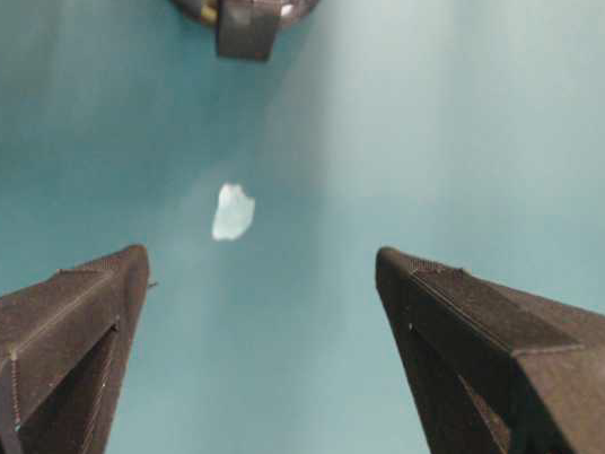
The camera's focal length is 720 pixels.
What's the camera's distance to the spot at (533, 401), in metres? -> Looks like 0.086 m.
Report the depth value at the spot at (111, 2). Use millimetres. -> Close to 245 mm.
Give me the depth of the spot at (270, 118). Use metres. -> Looks like 0.245 m.
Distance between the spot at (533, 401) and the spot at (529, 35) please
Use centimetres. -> The distance is about 21.3 cm.
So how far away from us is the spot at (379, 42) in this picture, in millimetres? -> Maybe 258 mm.
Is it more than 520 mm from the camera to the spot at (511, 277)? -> no
